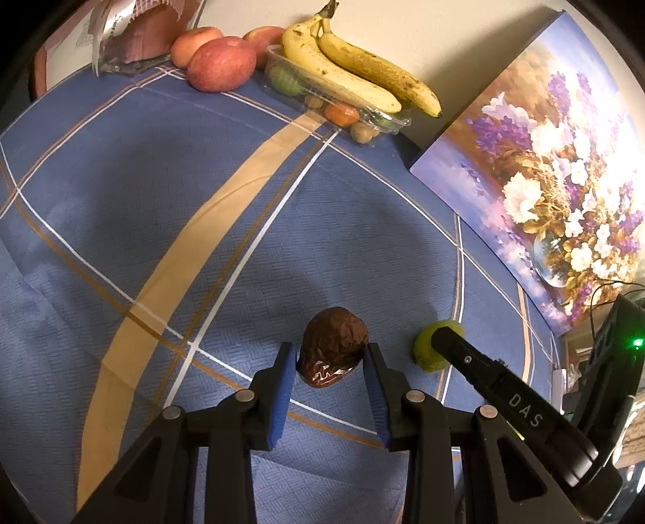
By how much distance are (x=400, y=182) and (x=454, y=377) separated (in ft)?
0.72

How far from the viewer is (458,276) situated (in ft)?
0.81

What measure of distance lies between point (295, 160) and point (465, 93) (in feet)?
0.93

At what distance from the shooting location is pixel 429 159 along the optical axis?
264mm

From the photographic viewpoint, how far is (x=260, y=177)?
17.4cm

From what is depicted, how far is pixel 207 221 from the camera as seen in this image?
145 mm

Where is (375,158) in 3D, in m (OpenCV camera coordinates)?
(0.058, -0.145, 0.257)

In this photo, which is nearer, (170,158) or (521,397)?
(521,397)

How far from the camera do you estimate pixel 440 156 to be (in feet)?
0.84

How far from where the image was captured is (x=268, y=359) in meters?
0.14

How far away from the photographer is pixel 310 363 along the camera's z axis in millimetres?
114

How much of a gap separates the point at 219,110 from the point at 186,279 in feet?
0.58

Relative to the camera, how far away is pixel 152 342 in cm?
10.8

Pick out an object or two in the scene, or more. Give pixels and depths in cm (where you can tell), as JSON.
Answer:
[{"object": "wrinkled brown date", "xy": [333, 351], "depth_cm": 11.2}, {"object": "flower painting", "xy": [536, 169]}]

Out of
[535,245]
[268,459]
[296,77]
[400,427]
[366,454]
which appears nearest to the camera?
[400,427]

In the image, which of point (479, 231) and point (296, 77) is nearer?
point (296, 77)

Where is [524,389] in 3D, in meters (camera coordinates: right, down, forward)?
(0.089, 0.047, 0.077)

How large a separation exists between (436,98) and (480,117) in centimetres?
5.8
